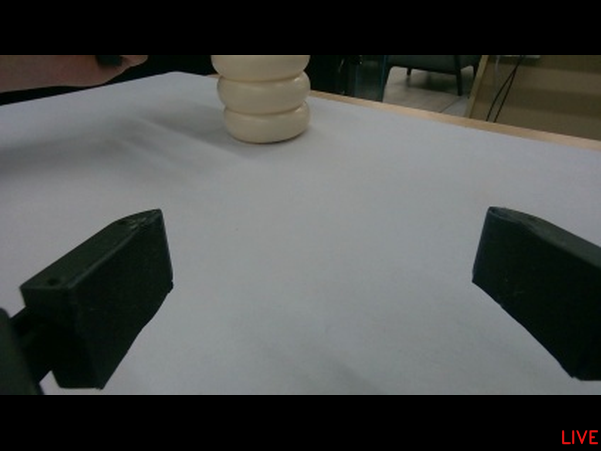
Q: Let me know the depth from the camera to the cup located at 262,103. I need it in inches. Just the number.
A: 12.4
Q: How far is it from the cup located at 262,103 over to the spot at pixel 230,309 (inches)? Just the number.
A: 8.8
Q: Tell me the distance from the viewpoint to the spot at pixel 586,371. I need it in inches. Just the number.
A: 2.5
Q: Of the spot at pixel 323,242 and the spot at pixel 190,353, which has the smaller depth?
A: spot at pixel 190,353
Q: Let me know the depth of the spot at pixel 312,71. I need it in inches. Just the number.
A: 60.8
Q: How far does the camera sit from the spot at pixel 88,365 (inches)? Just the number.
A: 2.4
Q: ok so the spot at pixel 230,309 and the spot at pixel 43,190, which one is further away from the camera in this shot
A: spot at pixel 43,190
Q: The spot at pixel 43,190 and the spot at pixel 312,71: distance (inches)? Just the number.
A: 59.0
